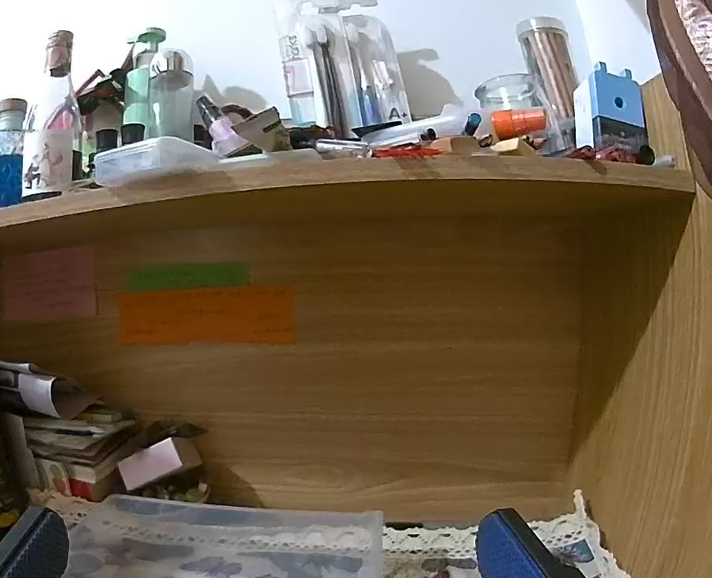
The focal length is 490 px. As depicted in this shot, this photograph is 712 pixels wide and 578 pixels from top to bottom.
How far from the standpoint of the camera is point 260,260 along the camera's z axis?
507mm

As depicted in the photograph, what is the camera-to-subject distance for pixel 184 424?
48.0cm

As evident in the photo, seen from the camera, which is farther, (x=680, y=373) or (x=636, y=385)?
(x=636, y=385)

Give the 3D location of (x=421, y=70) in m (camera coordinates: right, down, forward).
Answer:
(0.081, -0.248, 0.511)

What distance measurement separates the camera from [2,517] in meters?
0.341

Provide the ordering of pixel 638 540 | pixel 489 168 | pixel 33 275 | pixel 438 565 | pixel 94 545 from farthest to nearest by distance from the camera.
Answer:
pixel 33 275, pixel 438 565, pixel 94 545, pixel 638 540, pixel 489 168

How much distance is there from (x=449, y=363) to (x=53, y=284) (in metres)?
0.471

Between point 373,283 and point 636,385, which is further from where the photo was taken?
point 373,283

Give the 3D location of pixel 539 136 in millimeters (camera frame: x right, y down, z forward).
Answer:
(132, -111, 318)

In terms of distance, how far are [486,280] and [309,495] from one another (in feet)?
1.007

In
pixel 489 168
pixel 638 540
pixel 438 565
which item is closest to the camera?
pixel 489 168

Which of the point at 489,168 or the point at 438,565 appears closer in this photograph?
the point at 489,168

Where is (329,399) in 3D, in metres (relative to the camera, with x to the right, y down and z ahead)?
(-0.027, 0.118, 0.513)

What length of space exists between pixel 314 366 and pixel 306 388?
0.086 feet

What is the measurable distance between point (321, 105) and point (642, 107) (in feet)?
0.964

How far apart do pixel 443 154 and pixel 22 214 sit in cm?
29.1

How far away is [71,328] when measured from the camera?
51.5cm

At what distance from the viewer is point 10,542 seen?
0.225ft

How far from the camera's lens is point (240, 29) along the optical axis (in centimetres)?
51.1

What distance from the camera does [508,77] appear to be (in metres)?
0.385

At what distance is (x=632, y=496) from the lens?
343 mm

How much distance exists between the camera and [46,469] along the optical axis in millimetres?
404

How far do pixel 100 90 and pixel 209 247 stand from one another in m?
0.215
